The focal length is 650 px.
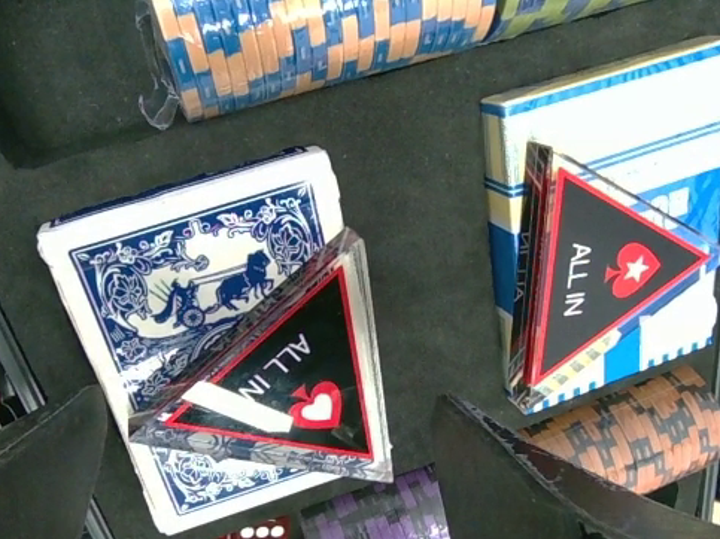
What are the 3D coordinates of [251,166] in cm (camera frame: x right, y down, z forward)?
(-2.4, -2.3, 14.0)

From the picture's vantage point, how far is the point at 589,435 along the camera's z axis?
0.202m

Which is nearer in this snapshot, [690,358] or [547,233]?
[547,233]

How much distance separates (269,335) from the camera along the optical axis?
0.482 feet

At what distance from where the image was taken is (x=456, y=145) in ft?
0.525

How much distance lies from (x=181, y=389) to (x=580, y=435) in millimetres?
125

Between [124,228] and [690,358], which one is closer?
[124,228]

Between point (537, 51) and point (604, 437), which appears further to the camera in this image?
point (604, 437)

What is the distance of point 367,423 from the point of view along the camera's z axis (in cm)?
16.5

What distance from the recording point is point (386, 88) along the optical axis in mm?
149

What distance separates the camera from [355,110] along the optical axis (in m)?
0.148

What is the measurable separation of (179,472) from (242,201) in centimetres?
7.3

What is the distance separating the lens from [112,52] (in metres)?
0.144

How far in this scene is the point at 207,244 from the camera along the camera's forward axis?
0.463 ft

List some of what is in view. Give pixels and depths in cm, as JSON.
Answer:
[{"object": "spade button", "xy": [598, 273], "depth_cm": 16.9}, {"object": "striped deck", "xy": [628, 116], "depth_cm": 16.5}, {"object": "red-black heart button", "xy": [292, 370], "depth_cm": 15.2}, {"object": "blue card deck", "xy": [166, 250], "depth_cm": 13.8}]

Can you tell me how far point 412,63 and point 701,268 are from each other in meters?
0.098

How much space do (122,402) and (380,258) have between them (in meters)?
0.073

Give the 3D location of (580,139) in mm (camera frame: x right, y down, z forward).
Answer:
(52, -31, 162)
